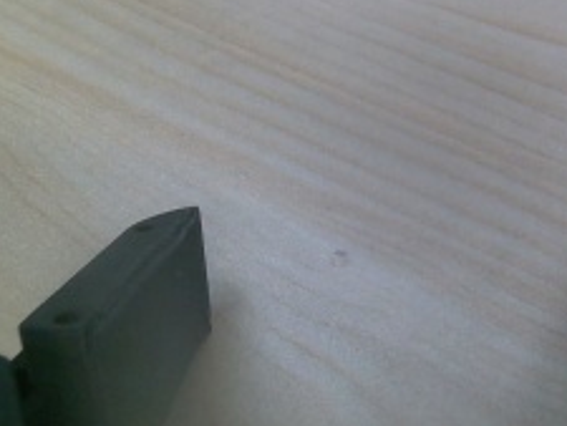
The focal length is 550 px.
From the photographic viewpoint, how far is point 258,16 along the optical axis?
0.467 ft

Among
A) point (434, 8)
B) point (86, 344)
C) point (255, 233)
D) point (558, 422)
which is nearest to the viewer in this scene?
point (86, 344)

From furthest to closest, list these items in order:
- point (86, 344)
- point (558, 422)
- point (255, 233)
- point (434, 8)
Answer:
1. point (434, 8)
2. point (255, 233)
3. point (558, 422)
4. point (86, 344)

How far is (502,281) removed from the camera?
100 mm

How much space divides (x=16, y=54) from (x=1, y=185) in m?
0.039

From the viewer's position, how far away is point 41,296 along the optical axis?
0.368 ft

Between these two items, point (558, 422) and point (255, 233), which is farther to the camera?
point (255, 233)

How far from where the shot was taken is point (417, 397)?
0.093 metres

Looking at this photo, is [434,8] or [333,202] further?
[434,8]

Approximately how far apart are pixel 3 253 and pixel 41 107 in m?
0.037

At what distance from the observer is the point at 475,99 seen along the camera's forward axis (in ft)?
0.397

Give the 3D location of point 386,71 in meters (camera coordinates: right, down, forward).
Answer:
(0.025, -0.034, 0.128)

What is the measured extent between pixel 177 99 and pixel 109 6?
0.129 ft

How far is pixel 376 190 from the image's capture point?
113mm

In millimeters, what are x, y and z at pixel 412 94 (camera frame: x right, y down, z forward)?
(30, -28, 124)

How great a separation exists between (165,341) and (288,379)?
29 mm

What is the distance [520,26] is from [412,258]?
0.230 feet

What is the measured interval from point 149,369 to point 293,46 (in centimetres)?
8.9

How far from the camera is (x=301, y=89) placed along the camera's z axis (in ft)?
0.423

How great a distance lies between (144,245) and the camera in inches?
3.10

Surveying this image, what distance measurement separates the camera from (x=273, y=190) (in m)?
0.117

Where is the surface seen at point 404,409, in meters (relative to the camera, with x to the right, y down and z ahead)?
(0.021, 0.034, 0.092)
